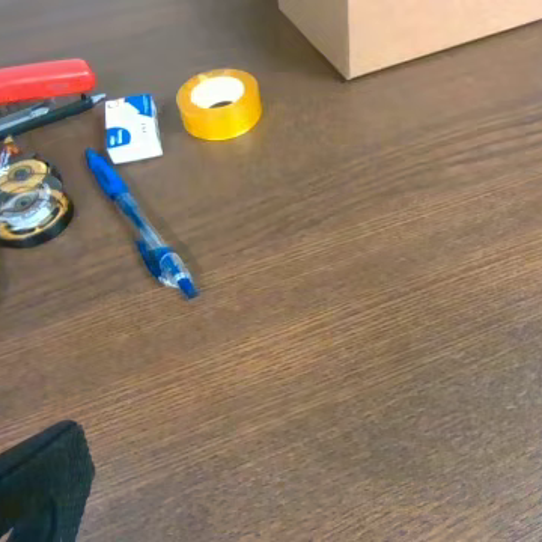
With the gripper opened to 3 in, will the yellow tape roll located at (220, 104) fit between the fingers? Answer: yes
Distance from the pen located at (163, 262) to the yellow tape roll located at (220, 104) in inches? Answer: It comes to 4.9 in.
What's the distance from my viewpoint to the yellow tape roll located at (220, 104) in inches? Answer: Its depth is about 12.6 in.
What's the distance from my viewpoint to the pen located at (163, 262) in inches? Answer: About 10.0 in.
